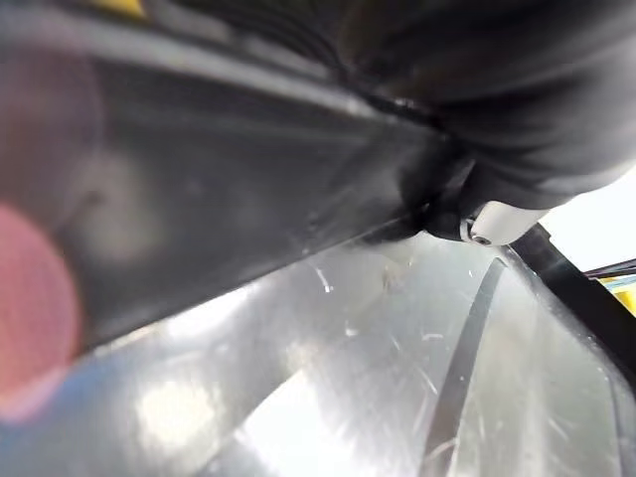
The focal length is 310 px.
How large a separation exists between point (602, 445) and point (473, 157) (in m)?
0.154

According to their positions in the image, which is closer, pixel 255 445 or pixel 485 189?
pixel 255 445

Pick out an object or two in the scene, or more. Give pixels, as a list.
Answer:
- box wall (348, 378)

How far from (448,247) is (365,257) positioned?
5.7 cm

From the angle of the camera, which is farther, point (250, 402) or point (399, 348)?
point (399, 348)

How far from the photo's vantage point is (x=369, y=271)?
0.102m

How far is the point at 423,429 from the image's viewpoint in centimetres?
9.0

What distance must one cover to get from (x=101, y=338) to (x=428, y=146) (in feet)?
0.335

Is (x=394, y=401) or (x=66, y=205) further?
(x=394, y=401)

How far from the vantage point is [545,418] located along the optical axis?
119 millimetres

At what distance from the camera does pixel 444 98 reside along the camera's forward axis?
0.086m

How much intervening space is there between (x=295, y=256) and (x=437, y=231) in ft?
0.233

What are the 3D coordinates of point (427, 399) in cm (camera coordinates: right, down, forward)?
(3.0, 4.2, 9.1)

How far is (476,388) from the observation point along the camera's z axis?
0.339ft

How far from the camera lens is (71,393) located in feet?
0.206

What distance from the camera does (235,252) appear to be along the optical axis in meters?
0.066

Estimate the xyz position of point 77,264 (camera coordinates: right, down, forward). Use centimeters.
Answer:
(-3.8, 0.1, 4.8)

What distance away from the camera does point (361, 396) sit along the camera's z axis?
8.2 centimetres
